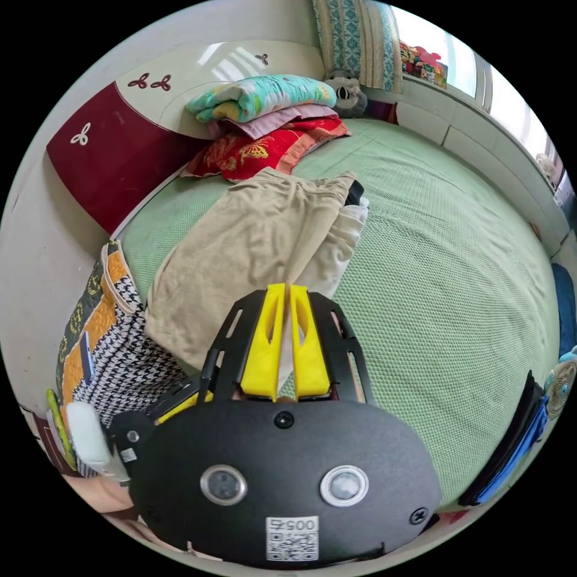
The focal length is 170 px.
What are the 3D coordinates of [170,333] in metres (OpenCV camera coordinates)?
(-0.176, 0.062, 0.206)

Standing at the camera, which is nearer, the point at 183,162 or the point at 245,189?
the point at 245,189

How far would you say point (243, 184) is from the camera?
0.842 ft

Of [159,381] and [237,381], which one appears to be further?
[159,381]

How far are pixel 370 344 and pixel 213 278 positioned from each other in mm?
246

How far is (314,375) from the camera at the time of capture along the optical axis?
2.54 inches

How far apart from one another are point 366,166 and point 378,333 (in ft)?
1.662

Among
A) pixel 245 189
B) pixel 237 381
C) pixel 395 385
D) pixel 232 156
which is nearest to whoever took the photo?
pixel 237 381

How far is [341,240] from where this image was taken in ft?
0.666

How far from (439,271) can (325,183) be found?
27.4 centimetres

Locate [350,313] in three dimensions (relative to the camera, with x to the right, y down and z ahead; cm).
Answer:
(9.3, 3.3, 24.7)

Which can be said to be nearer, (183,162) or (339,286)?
(339,286)

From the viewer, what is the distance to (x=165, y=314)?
0.209 m

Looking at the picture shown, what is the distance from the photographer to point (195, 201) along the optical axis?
415 millimetres

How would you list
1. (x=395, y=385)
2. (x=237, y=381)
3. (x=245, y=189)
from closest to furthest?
(x=237, y=381)
(x=395, y=385)
(x=245, y=189)

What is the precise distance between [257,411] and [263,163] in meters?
0.520

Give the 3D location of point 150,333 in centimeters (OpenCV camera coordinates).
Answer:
(-21.7, 6.5, 20.2)

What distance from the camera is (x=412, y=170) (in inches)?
15.64

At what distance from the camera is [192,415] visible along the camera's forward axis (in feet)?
0.140

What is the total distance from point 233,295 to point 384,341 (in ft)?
0.756

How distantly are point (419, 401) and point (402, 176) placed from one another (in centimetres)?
59.1

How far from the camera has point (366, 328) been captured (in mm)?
236

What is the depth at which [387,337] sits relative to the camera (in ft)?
0.748
